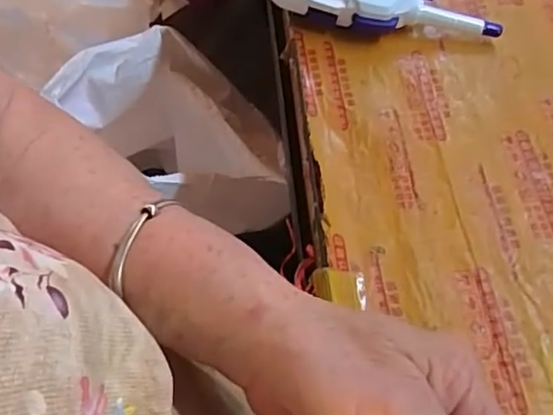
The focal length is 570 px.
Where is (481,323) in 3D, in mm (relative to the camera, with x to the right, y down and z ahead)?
(112, 63, 320)

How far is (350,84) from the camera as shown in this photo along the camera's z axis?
0.40m

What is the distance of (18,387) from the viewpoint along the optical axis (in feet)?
0.55

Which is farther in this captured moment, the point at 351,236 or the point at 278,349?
the point at 351,236

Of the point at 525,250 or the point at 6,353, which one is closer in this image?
the point at 6,353

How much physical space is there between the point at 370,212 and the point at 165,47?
426 millimetres

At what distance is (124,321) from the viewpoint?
0.23m

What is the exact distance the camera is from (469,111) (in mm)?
392

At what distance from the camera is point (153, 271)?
25.0 centimetres

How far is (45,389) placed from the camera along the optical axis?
17.5cm

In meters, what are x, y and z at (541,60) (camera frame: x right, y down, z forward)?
(0.191, -0.107, 0.418)

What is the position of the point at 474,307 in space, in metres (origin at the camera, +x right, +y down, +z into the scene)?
(0.110, 0.055, 0.325)

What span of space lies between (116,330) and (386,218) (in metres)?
0.19

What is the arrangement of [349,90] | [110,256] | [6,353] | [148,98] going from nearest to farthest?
[6,353] → [110,256] → [349,90] → [148,98]

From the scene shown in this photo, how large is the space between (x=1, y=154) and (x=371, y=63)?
261mm

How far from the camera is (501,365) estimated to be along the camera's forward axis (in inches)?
12.10

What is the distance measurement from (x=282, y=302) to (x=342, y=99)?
0.20 meters

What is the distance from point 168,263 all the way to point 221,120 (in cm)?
41.4

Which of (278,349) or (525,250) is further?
(525,250)

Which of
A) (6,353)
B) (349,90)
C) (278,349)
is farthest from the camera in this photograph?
(349,90)

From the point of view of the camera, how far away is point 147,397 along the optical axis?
0.741 feet

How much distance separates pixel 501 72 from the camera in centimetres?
41.1

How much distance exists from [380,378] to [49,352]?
0.373 ft
